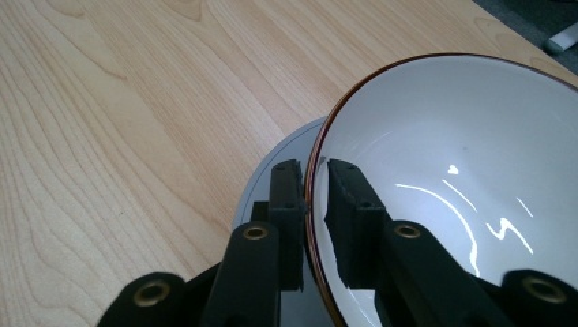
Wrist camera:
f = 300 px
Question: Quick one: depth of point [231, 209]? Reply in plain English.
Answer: The camera is 0.150 m from point [231, 209].

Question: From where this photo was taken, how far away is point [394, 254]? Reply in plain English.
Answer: 0.062 m from the camera.

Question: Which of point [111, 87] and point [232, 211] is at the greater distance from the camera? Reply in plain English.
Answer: It's point [111, 87].

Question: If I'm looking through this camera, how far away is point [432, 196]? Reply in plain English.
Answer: The depth is 0.164 m.

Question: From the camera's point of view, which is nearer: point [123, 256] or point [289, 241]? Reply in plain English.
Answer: Closer: point [289, 241]

